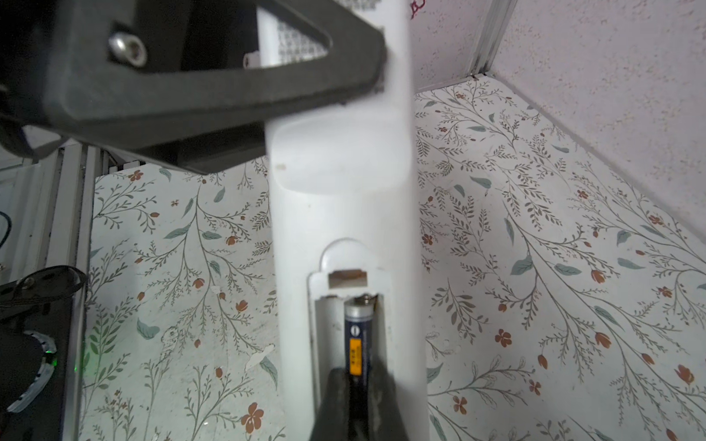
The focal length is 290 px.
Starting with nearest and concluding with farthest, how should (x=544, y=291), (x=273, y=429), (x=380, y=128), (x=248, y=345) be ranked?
(x=380, y=128) → (x=273, y=429) → (x=248, y=345) → (x=544, y=291)

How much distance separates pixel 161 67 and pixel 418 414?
12.1 cm

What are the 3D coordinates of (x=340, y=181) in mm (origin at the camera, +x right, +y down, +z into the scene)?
(-4, -11, 87)

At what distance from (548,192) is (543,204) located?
1.03 inches

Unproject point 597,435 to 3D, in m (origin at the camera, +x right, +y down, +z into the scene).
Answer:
(0.216, 0.177, 0.249)

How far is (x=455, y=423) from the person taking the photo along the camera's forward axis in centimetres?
25.3

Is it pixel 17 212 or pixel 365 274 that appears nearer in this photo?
pixel 365 274

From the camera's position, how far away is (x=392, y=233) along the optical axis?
86mm

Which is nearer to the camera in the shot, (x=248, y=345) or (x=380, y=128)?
(x=380, y=128)

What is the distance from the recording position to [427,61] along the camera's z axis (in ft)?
1.97

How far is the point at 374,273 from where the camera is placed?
8.6 cm

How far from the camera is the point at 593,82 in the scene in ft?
1.54

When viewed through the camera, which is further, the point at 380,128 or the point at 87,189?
the point at 87,189

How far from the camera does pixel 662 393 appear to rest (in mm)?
268

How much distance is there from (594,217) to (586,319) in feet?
0.49

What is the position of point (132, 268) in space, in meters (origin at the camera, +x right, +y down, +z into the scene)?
(-0.245, 0.051, 0.330)

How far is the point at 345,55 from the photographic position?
0.262 ft

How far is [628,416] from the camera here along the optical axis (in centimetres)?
25.7

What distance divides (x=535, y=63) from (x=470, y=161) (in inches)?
10.90

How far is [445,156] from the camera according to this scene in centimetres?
44.6

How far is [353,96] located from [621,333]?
385 millimetres

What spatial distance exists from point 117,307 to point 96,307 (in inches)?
0.80

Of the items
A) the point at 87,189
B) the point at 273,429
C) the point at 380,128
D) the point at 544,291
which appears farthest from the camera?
the point at 87,189
